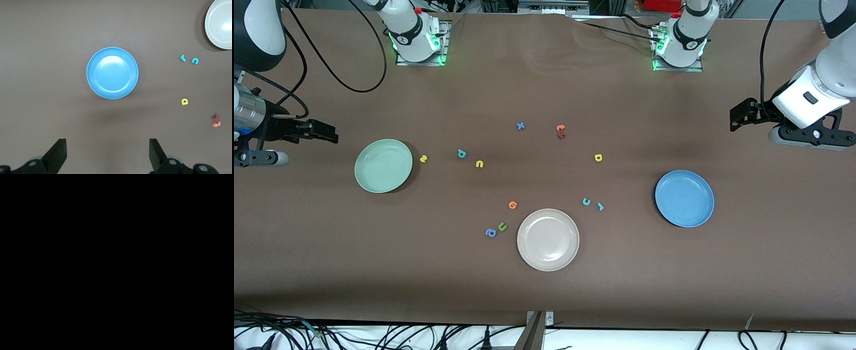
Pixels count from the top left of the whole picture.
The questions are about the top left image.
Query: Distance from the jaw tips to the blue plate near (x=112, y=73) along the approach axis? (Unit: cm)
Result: 39.8 cm
